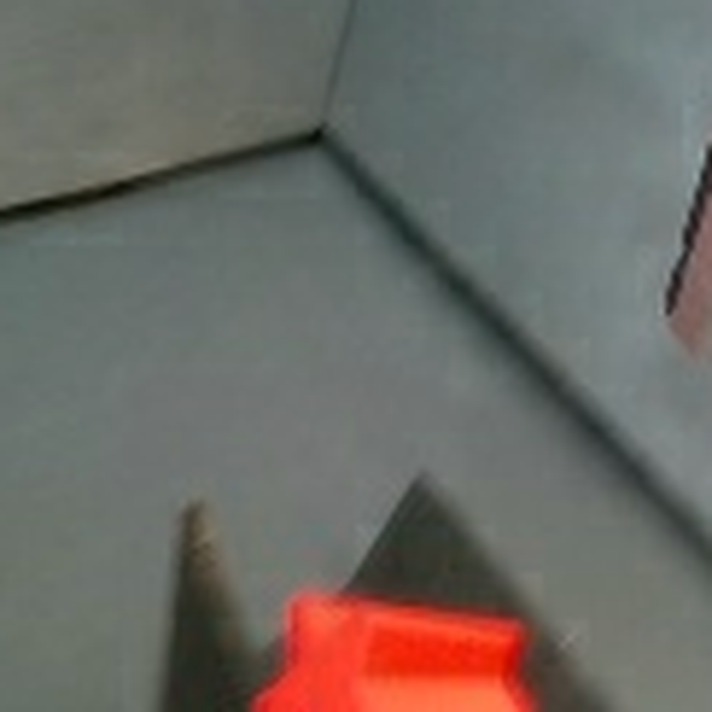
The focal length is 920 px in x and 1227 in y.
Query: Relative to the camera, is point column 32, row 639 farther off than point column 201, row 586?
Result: yes
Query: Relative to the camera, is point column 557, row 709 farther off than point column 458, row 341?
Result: no
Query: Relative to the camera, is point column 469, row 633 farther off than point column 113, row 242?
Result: no
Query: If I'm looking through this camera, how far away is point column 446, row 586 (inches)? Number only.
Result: 12.4
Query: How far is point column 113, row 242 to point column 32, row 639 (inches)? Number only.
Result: 6.7
